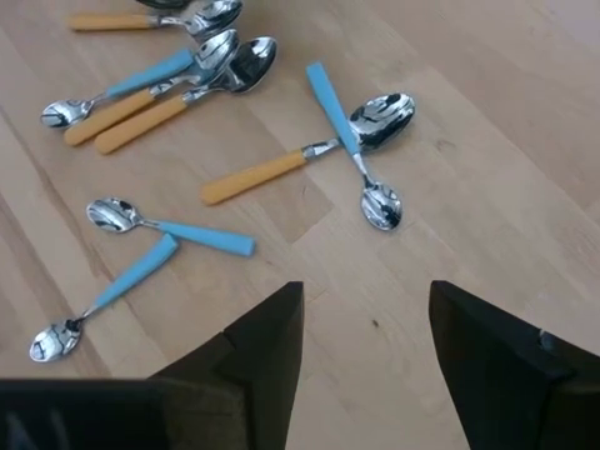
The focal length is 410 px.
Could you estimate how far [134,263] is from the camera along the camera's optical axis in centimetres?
35.8

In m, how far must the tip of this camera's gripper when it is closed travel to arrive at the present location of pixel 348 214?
0.220

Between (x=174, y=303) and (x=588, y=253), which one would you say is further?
(x=174, y=303)

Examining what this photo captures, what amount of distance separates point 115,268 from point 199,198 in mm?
96

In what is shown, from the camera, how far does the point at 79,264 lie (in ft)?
1.216

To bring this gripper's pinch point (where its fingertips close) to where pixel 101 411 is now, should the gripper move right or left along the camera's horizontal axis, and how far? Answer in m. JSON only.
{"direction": "left", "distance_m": 0.035}

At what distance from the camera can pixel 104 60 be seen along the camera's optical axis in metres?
0.405

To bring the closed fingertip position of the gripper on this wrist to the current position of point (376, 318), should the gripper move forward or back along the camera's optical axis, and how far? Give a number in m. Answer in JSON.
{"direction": "forward", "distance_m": 0.198}

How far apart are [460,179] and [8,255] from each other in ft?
1.346

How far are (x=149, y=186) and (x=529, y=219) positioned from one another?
1.047ft

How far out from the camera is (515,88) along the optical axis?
1.027ft

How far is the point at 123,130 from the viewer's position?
378 millimetres

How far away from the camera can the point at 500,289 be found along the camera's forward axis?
0.950 ft

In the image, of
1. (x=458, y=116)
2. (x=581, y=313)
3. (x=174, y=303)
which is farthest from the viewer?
(x=174, y=303)

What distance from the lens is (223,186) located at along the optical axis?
0.347 metres

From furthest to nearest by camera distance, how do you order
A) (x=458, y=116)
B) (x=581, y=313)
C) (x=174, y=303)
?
(x=174, y=303)
(x=458, y=116)
(x=581, y=313)

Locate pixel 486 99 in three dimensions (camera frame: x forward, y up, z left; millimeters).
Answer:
(317, 102, -152)

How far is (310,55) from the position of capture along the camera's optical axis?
0.358 metres

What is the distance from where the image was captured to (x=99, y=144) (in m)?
0.383

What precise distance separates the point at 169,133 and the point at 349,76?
0.557ft

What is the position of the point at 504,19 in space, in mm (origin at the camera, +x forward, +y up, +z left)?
(325, 173, -172)

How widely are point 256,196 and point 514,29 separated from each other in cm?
25.7

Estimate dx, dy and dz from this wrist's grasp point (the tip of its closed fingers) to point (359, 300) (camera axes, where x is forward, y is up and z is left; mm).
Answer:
(203, -40, -29)

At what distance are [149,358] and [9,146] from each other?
25.6cm

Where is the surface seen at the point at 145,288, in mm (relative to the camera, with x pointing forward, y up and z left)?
(353, -54, 132)

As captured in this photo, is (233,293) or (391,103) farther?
(233,293)
